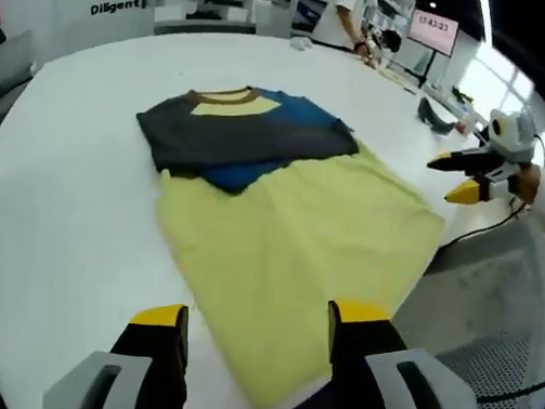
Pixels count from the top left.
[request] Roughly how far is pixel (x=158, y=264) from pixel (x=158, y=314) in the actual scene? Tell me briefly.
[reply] As the crow flies, pixel (x=158, y=264) to pixel (x=158, y=314) is 9.5 centimetres.
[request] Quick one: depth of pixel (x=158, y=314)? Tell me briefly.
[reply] The range from the camera to pixel (x=158, y=314) is 8.6 centimetres.
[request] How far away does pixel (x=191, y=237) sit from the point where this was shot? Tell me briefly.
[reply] The estimated depth of pixel (x=191, y=237) from the camera is 19.3 centimetres.
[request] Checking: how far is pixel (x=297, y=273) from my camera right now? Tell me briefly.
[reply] Pixel (x=297, y=273) is at a depth of 19.9 centimetres.
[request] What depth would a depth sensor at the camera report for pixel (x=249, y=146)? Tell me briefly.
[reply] Pixel (x=249, y=146) is at a depth of 28.7 centimetres.
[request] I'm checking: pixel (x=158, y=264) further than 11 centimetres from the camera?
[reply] yes
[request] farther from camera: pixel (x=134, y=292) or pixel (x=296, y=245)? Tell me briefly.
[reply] Seen from the camera, of pixel (x=134, y=292) and pixel (x=296, y=245) the further one is pixel (x=296, y=245).
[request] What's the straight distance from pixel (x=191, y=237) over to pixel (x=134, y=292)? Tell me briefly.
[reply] The real-world distance between pixel (x=191, y=237) and pixel (x=134, y=292) is approximately 7.1 centimetres.
